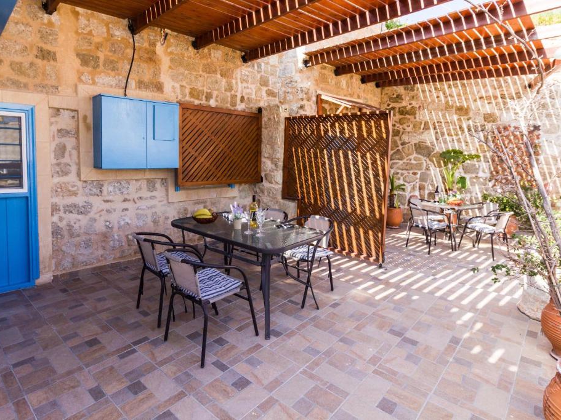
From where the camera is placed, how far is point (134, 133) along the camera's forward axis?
4498 mm

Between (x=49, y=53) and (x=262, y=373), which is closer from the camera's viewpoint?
(x=262, y=373)

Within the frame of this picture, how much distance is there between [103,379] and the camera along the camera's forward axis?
8.17 feet

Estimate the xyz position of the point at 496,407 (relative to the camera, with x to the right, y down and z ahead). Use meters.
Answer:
(1.41, 1.29, 2.27)

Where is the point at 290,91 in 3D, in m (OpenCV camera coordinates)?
(0.18, -2.14, 6.41)

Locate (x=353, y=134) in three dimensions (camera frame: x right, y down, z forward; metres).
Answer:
(1.09, -1.13, 5.26)

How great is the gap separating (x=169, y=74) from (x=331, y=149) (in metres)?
2.62

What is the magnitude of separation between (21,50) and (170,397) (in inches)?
153

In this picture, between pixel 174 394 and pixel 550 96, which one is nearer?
pixel 174 394

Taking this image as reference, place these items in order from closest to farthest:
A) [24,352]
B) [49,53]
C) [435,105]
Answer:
[24,352]
[49,53]
[435,105]

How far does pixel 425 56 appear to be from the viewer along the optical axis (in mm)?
5536

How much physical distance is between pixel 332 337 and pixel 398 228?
16.9ft

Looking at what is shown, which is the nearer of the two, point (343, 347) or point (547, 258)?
point (547, 258)

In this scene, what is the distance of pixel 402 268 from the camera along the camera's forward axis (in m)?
5.01

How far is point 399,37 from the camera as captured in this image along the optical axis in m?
4.98

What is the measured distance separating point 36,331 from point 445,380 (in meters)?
3.36

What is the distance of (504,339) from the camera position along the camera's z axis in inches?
122

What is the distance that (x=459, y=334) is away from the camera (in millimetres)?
3183

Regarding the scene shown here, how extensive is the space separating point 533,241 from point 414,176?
5.42m

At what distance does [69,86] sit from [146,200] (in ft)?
5.52

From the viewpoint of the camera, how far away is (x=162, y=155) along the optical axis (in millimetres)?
4840

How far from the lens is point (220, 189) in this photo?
5989 millimetres

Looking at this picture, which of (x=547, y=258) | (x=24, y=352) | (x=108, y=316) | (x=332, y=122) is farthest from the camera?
(x=332, y=122)
